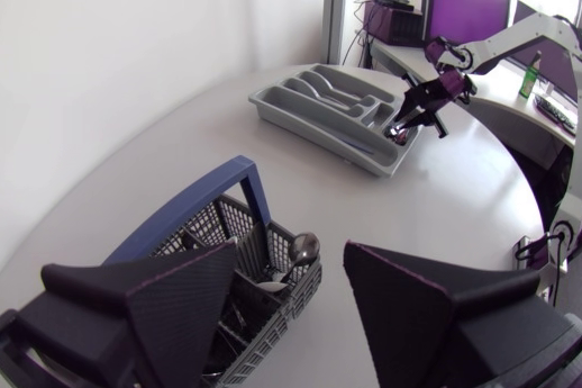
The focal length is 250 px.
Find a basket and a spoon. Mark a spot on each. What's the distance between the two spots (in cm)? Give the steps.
Basket: pixel (209, 218), depth ≈ 29.8 cm
Spoon: pixel (305, 247), depth ≈ 23.4 cm
Offset across the image ≈ 11.4 cm
Depth offset = 29.8 − 23.4 = 6.4 cm
Distance = √(offset across the image² + depth offset²) = √(11.4² + 6.4²) = 13.1 cm
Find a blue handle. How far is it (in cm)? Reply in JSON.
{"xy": [237, 170], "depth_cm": 18.3}
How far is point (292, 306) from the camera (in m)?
0.23
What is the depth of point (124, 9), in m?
0.38
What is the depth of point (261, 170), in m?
0.48
